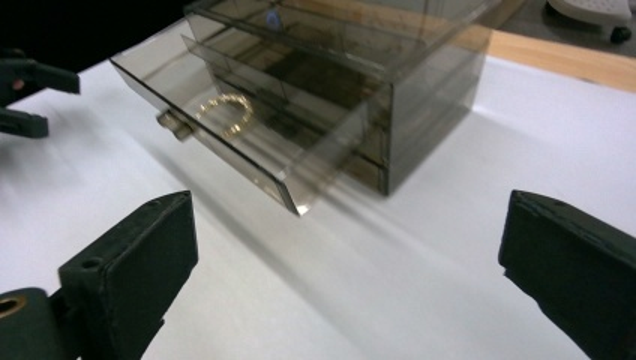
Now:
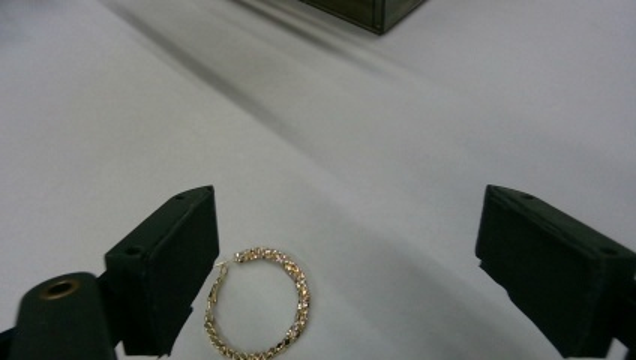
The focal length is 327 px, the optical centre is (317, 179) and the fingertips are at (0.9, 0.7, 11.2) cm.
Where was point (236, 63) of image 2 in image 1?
[264, 220]
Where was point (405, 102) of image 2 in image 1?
[410, 269]
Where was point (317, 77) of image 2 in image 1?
[334, 239]
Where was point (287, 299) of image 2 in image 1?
out of view
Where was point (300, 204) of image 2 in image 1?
out of view
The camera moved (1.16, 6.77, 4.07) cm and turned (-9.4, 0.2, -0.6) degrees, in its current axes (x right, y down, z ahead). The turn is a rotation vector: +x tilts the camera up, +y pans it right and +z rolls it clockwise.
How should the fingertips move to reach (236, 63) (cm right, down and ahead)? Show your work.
Same point in image 1: (264, 220)
Lens distortion: small
With the camera's turn undone = (264, 220) rotated by (9.4, -0.2, 0.6) degrees = (263, 166)
Shift in y = 166 - 63 = 103 px
Pixels from centre = 166 - 179 = -13 px
Depth = (focal length * move down - pixels from centre * move ahead) / shift = (327 * 6.77 - (-13) * 4.07) / 103 = (2213.79 - (-52.91)) / 103 = 2266.7 / 103 = 22.0 cm
Right of the camera = (x - centre x) * depth / focal length = (236 - 317) * 22.0 / 327 = -5.4 cm
Down from the camera = (y - centre y) * depth / focal length = (63 - 179) * 22.0 / 327 = -7.8 cm
Offset = (right, down, depth) - fingertips = (-5.4, -7.8, 22.0) - (0.9, 0.7, 11.2) = (-6.3, -8.5, 10.8) cm
If I closed now, would that point be between the fingertips? no
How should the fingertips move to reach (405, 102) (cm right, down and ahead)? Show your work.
Same point in image 1: (410, 269)
Lens distortion: small
With the camera's turn undone = (410, 269) rotated by (9.4, -0.2, 0.6) degrees = (405, 214)
Shift in y = 214 - 102 = 112 px
Pixels from centre = 214 - 179 = 35 px
Depth = (focal length * move down - pixels from centre * move ahead) / shift = (327 * 6.77 - 35 * 4.07) / 112 = (2213.79 - 142.45) / 112 = 2071.34 / 112 = 18.5 cm
Right of the camera = (x - centre x) * depth / focal length = (405 - 317) * 18.5 / 327 = 5.0 cm
Down from the camera = (y - centre y) * depth / focal length = (102 - 179) * 18.5 / 327 = -4.4 cm
Offset = (right, down, depth) - fingertips = (5.0, -4.4, 18.5) - (0.9, 0.7, 11.2) = (4.1, -5.1, 7.3) cm
If I closed now, would that point be between the fingertips? no
